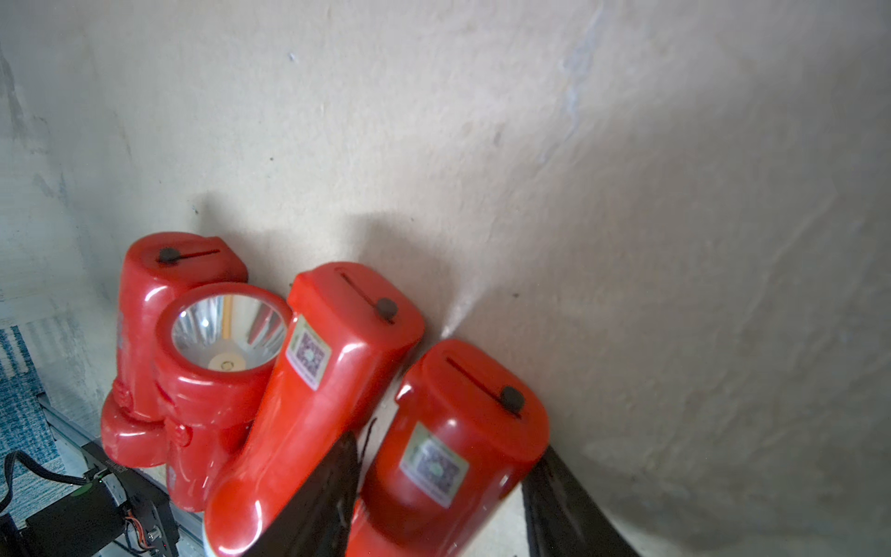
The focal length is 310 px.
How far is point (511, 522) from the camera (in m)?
0.110
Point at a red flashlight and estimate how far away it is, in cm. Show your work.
Location: (465, 442)
Edges: (383, 440), (511, 489)
Size in the image = √((511 - 383)² + (489 - 440)²) = 137 px
Actual size ≈ 3.4 cm
Depth = focal length × actual size / size in the image = 310 × 3.4 / 137 = 7.7 cm
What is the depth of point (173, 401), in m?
0.110
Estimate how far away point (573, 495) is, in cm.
7.0
